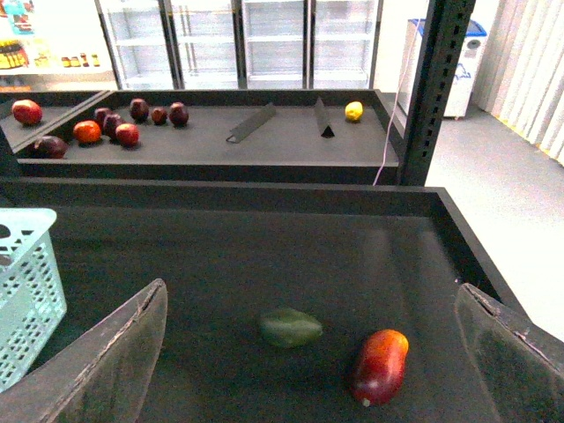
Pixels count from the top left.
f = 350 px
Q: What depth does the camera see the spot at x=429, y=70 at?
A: approx. 710 millimeters
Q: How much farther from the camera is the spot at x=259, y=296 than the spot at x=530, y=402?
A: approx. 556 millimeters
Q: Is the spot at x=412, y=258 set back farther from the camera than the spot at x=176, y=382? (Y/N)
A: Y
